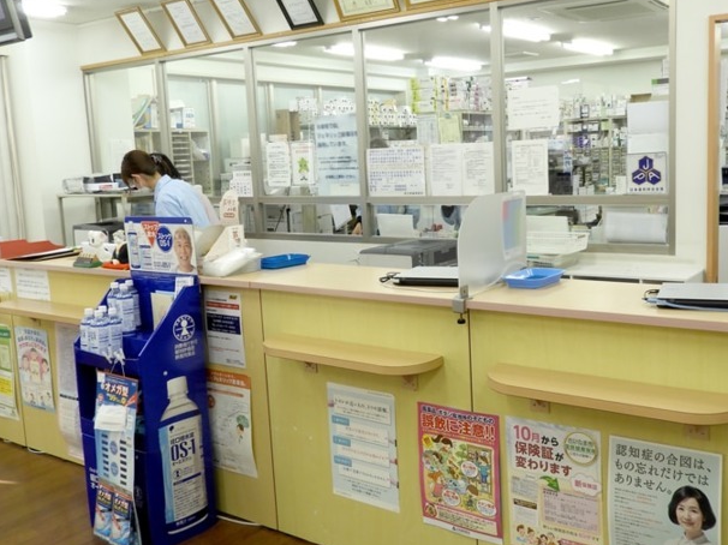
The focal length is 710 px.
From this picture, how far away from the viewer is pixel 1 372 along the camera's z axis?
4112 mm

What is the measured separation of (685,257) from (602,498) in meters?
2.11

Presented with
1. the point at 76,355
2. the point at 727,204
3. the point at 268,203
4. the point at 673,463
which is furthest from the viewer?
the point at 268,203

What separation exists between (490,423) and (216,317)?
4.27 feet

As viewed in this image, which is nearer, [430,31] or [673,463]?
[673,463]

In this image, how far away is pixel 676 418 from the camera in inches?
69.2

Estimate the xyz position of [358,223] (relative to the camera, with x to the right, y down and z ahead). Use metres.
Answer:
(-0.04, -0.36, 5.17)

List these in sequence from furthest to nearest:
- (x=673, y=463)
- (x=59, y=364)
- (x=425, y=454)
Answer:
(x=59, y=364), (x=425, y=454), (x=673, y=463)

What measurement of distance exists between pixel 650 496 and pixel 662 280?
1.90 meters

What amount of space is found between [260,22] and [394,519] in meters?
4.05

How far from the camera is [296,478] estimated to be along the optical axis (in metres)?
2.86

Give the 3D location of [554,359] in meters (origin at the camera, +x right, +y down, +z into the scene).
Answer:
(0.58, 0.27, 2.16)

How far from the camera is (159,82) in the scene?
239 inches

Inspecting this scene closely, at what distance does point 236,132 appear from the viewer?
6.03 m

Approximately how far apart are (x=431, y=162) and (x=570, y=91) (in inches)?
39.0

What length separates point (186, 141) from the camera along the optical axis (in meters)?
6.26

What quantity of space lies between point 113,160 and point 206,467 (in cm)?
431

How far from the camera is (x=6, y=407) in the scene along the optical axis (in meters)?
4.15

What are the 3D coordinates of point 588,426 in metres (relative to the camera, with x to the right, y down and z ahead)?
(0.67, 0.46, 2.10)

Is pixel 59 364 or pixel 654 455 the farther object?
pixel 59 364

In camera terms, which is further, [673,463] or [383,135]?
[383,135]

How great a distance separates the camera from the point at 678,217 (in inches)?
148

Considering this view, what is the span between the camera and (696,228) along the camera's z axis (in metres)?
3.72
